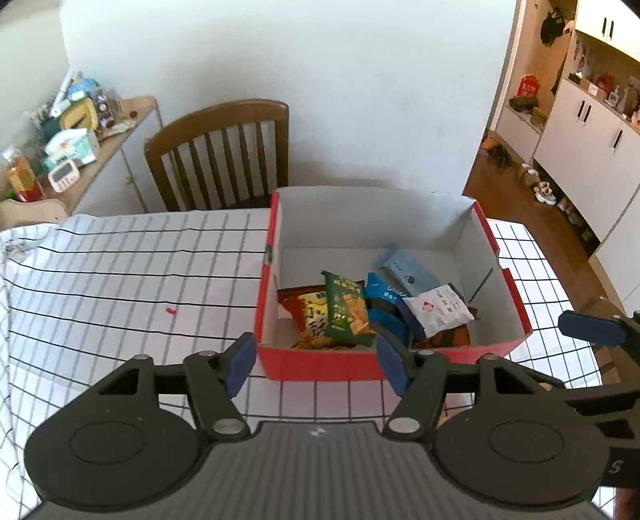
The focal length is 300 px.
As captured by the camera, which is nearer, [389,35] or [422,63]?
[389,35]

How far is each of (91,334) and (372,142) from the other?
1.079m

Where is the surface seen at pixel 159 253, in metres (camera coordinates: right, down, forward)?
(-0.253, -0.021, 0.435)

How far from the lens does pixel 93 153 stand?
22.86 inches

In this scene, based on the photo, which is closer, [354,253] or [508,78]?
[354,253]

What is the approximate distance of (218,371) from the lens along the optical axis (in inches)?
3.56

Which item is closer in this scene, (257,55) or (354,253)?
(354,253)

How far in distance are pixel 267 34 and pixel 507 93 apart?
2.551m

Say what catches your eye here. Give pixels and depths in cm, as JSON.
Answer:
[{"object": "box", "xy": [320, 362], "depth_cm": 25.8}, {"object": "checked tablecloth", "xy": [120, 280], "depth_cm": 40.0}, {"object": "yellow-orange packet", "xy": [310, 318], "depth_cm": 30.8}]

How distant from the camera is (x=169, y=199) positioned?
805mm

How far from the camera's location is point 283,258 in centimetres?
43.0

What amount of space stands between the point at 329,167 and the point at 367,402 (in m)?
1.012

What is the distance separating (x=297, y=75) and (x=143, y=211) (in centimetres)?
67.1

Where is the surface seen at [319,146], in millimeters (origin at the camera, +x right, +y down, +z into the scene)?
(8, -458, 1079)

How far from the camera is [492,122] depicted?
2.329m

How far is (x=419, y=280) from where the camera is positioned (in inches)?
15.44

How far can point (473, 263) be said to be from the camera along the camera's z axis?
37.8 centimetres

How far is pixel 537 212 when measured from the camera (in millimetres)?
1757
